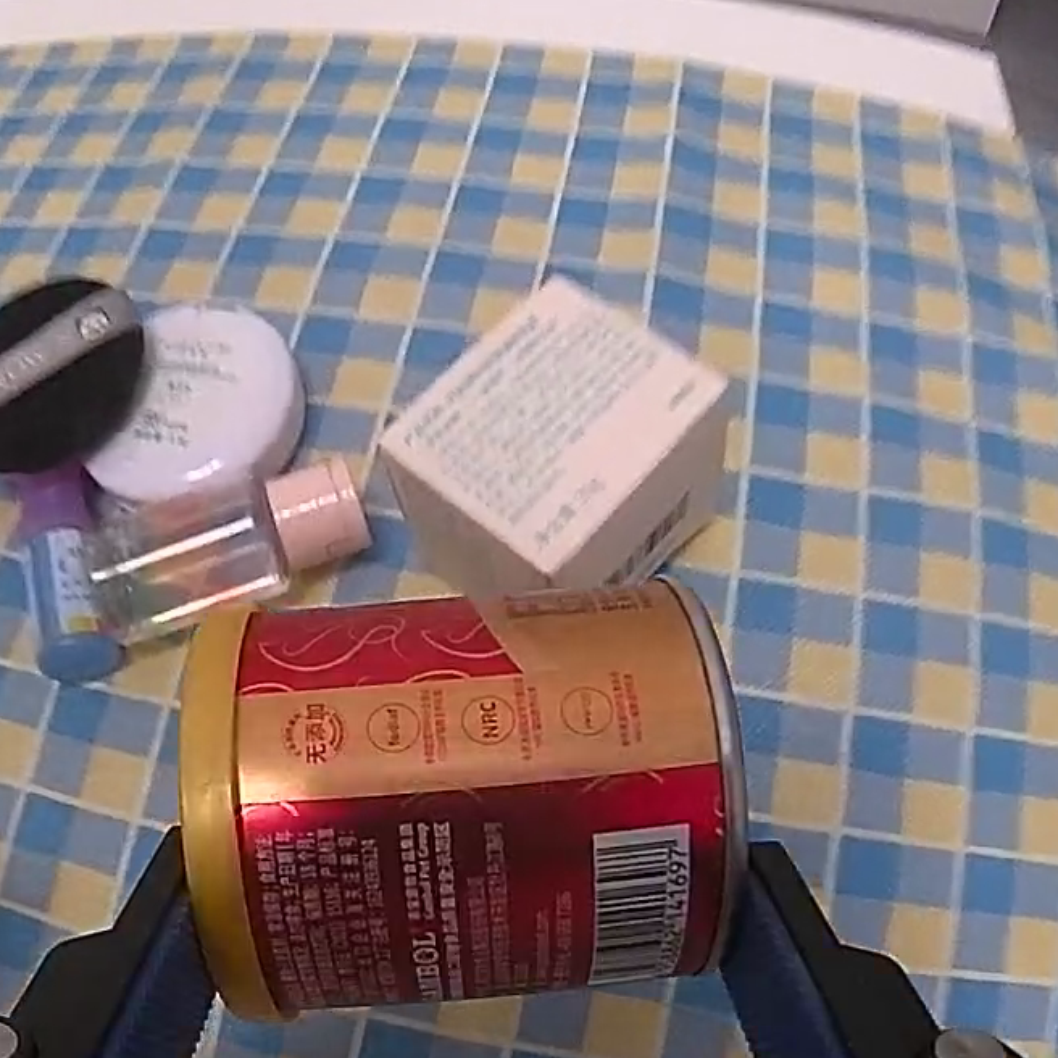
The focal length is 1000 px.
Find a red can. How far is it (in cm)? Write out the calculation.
Pixel: (429, 800)
Endpoints: (183, 820), (741, 779)
Apparent span = √((741 − 183)² + (820 − 779)²) = 560 px
Actual span ≈ 6.0 cm
Distance from the camera = focal length × actual span ÷ apparent span = 1000 × 6.0 ÷ 560 = 10.7 cm
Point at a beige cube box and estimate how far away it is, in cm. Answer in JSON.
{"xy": [563, 450], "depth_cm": 17.2}
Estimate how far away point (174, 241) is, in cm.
26.6
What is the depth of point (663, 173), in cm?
26.3
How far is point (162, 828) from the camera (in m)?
0.203
